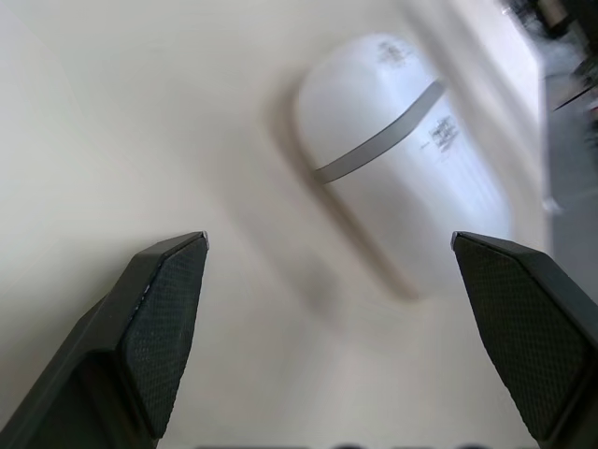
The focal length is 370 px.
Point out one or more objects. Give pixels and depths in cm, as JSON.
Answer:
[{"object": "case", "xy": [403, 159], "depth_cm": 12.1}]

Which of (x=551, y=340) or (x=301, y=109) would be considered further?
(x=301, y=109)

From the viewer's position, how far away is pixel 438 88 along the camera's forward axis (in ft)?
0.439

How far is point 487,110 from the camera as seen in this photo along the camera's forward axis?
0.296 meters

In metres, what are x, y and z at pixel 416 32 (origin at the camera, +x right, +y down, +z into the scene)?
(0.086, -0.142, 0.270)

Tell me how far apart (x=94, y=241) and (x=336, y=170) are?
7.8cm

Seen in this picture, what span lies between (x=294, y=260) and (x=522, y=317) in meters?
0.073

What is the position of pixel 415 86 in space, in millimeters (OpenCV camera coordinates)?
(40, -47, 126)

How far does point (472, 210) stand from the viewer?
137 mm

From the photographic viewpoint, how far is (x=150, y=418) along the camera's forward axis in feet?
0.206

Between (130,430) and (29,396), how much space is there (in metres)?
0.019

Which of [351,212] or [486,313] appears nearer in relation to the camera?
[486,313]

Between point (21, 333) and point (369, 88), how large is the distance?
115mm

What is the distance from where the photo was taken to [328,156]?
0.126 m

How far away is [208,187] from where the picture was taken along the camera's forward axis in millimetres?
116

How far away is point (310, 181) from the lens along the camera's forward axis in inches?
5.70

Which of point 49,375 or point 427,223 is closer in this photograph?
point 49,375

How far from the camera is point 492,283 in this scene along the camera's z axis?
0.082 m
